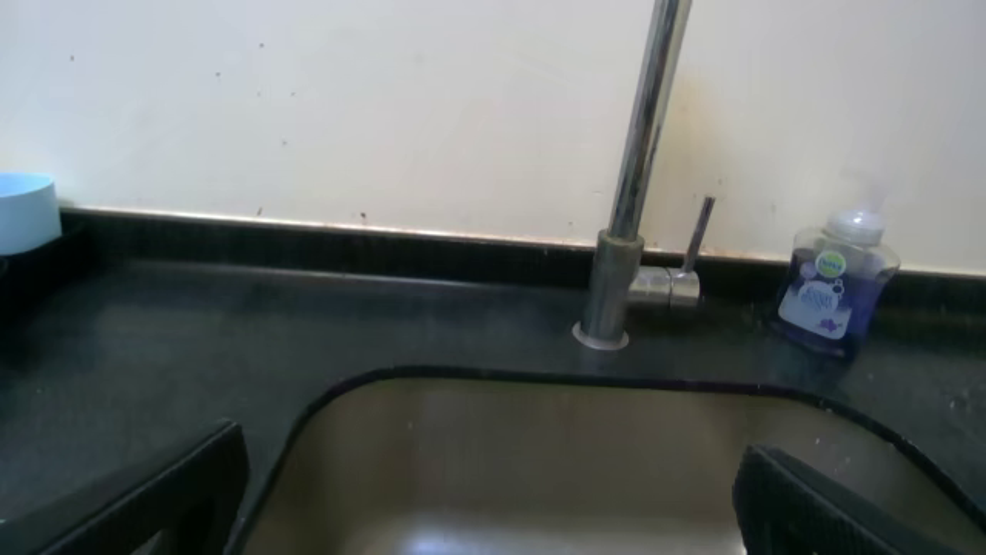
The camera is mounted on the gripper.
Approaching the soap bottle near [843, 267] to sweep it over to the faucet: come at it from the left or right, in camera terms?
right

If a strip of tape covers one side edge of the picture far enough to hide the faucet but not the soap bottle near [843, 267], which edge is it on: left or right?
left

